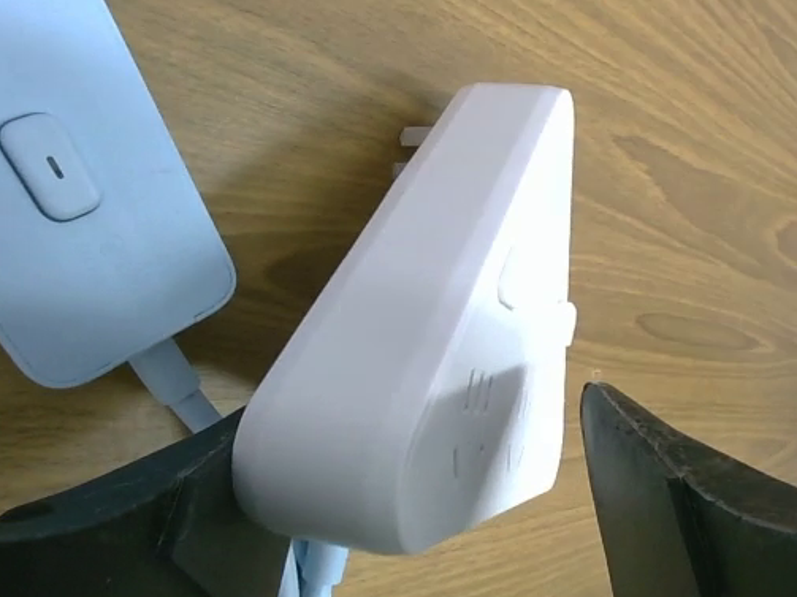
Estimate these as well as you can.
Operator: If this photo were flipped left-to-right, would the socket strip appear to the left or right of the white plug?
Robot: right
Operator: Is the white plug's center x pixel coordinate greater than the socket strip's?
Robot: yes
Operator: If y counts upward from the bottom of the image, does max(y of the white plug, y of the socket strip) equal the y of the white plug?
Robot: no
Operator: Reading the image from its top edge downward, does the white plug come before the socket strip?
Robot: no
